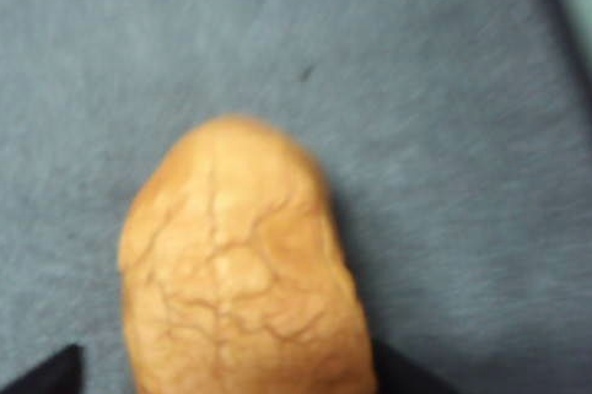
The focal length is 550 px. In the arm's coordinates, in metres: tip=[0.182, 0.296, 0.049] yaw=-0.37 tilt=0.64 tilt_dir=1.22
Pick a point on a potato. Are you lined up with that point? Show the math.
Potato: pixel (245, 329)
Spot straight below the gripper: (226, 360)
Error right in the image ≈ 0.003 m
Error up in the image ≈ 0.006 m
Image right, in the arm's axes = (cos(yaw), sin(yaw)) = (cos(-0.37), sin(-0.37)) = (0.932, -0.362)
Image up, in the arm's axes = (-sin(yaw), cos(yaw)) = (0.362, 0.932)
Move = error right × image right + error up × image up = 0.003 × (0.932, -0.362) + 0.006 × (0.362, 0.932) = (0.005, 0.005) m
Target = tip + move = (0.182, 0.296) + (0.005, 0.005) = (0.187, 0.301) m
Distance to move = √(0.005² + 0.005²) = 0.007 m
Lined up (within 0.02 m)? 0.007 < 0.02, so yes
